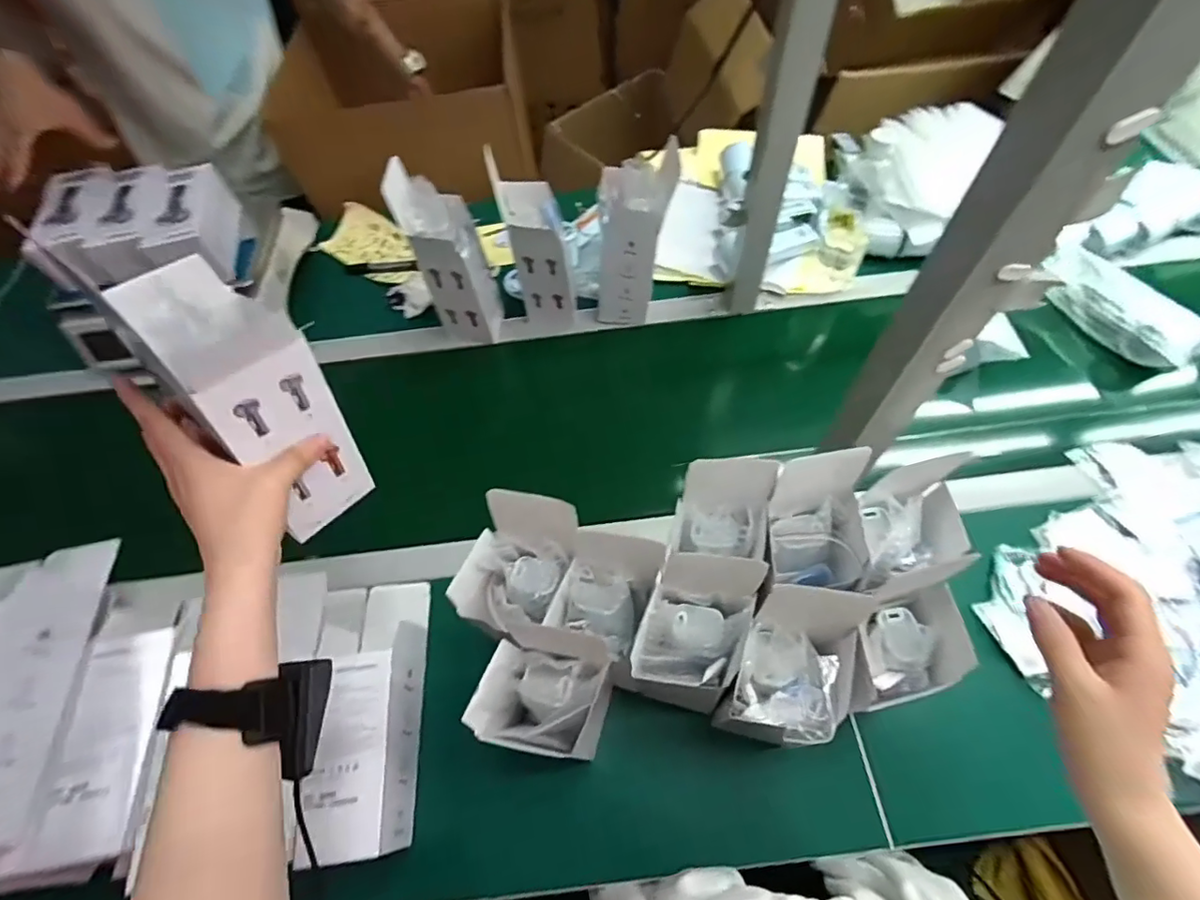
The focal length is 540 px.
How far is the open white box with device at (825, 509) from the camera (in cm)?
45.4
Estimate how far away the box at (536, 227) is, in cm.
71.0
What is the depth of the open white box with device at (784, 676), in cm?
39.6
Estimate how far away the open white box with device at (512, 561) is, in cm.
43.4
